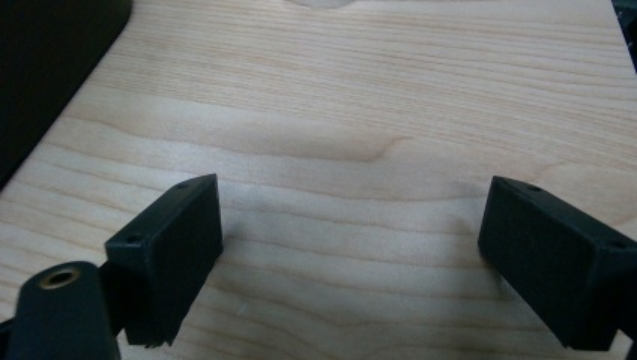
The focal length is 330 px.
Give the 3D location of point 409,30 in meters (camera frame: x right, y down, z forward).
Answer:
(0.041, -0.067, 0.145)

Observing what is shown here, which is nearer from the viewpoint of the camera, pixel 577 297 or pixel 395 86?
pixel 577 297

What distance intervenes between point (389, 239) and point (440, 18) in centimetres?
10.9

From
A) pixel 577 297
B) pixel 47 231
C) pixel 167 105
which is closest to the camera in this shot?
pixel 577 297

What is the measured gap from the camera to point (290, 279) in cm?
9.6

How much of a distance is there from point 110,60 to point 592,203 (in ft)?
0.626

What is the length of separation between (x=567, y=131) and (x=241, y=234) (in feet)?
0.403

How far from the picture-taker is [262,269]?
9.7 centimetres

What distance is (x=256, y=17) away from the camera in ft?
0.492

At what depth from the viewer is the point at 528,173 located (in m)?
0.112

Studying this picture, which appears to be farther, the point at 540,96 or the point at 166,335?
the point at 540,96

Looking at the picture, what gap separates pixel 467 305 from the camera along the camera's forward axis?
0.303ft

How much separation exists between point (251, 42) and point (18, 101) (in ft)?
0.282

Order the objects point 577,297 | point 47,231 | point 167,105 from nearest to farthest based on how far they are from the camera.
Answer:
point 577,297 → point 47,231 → point 167,105

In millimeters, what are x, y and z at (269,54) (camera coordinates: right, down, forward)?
(-20, -54, 139)

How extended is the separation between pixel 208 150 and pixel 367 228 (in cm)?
6.2

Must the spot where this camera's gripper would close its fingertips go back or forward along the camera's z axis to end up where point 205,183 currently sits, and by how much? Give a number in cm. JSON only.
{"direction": "back", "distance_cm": 3.0}

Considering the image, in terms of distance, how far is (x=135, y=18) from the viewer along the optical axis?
0.493ft

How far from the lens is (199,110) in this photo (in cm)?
12.5

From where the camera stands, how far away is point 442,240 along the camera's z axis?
10.1 centimetres

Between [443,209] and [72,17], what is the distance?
0.152m

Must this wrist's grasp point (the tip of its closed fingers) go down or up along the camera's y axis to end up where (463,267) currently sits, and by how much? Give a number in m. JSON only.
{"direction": "down", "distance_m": 0.018}

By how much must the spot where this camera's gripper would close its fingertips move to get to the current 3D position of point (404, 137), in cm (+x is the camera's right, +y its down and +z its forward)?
(2.3, -2.4, 0.6)

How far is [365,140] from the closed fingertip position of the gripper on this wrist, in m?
0.025

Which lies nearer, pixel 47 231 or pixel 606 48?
pixel 47 231

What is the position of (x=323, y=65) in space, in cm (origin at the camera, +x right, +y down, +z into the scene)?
(0.3, -4.8, 13.6)

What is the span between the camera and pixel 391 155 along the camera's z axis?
115 millimetres
